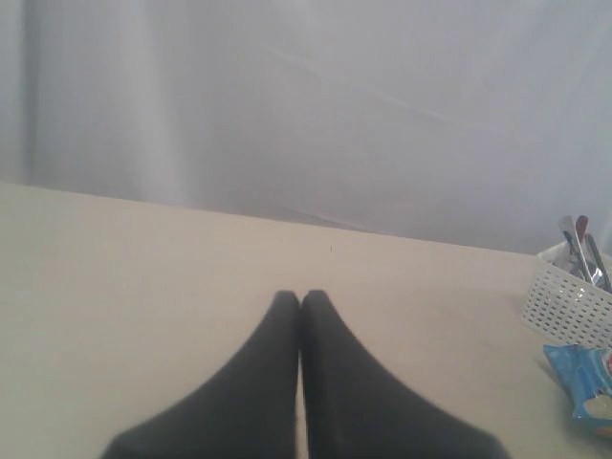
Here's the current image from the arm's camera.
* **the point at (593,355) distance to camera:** 18.6 inches
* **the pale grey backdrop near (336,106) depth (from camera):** 33.6 inches
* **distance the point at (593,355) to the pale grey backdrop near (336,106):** 21.8 inches
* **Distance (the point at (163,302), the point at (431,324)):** 12.4 inches
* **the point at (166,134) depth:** 31.9 inches
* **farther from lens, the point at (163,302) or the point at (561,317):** The point at (561,317)
